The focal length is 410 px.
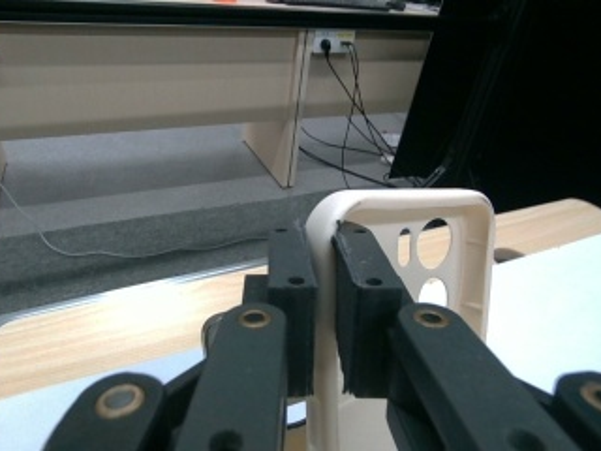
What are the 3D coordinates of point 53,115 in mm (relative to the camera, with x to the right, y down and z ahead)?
(-813, -362, 1301)

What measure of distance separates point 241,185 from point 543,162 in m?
1.145

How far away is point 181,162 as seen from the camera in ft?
6.331

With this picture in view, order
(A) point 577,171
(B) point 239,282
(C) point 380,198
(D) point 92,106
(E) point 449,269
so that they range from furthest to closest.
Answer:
1. (D) point 92,106
2. (A) point 577,171
3. (B) point 239,282
4. (E) point 449,269
5. (C) point 380,198

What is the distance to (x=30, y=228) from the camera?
1413 mm

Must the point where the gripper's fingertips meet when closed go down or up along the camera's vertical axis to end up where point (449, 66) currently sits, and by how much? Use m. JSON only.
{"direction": "up", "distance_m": 0.531}

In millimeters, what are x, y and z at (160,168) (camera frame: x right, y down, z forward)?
(-650, -265, 1864)

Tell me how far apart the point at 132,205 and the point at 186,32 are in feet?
2.252

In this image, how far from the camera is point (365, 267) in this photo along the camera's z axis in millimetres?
86

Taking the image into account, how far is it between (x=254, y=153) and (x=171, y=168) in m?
0.431

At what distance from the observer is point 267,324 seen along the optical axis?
0.228 feet

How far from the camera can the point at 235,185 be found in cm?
181.2

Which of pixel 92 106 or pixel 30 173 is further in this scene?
pixel 30 173

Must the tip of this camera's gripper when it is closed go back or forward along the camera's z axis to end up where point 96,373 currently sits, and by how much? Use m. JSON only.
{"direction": "forward", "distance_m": 0.203}

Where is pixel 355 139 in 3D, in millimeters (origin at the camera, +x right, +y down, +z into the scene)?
(315, -491, 2363)

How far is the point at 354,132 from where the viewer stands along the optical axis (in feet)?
7.977

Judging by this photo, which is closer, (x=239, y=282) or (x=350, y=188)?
(x=239, y=282)

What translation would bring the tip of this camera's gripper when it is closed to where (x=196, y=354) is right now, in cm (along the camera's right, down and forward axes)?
(-8.8, 9.5, 20.9)

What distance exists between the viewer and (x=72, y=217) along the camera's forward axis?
4.902 ft

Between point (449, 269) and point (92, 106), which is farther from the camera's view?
point (92, 106)

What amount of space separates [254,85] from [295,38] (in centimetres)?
22.4

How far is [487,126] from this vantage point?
1386 mm

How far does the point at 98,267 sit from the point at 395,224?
1.343 metres

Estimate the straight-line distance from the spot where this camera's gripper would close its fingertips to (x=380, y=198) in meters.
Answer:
0.038

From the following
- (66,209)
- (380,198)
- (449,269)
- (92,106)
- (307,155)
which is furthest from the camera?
(307,155)

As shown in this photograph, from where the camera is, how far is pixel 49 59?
1.204 metres

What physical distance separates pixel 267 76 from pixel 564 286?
1317 millimetres
